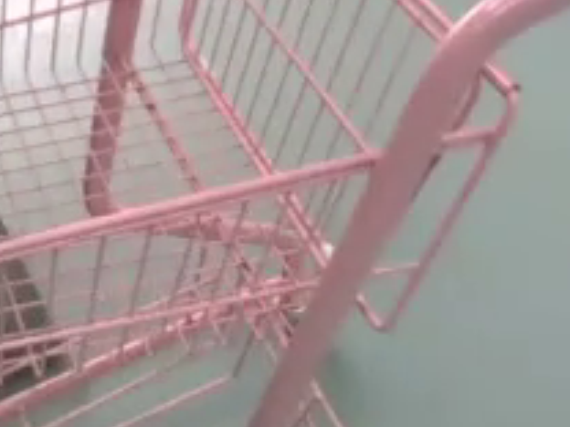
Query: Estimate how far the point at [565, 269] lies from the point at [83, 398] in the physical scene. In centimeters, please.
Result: 76 cm
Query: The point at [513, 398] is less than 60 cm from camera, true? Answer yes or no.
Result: no
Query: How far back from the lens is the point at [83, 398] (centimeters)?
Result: 117 cm
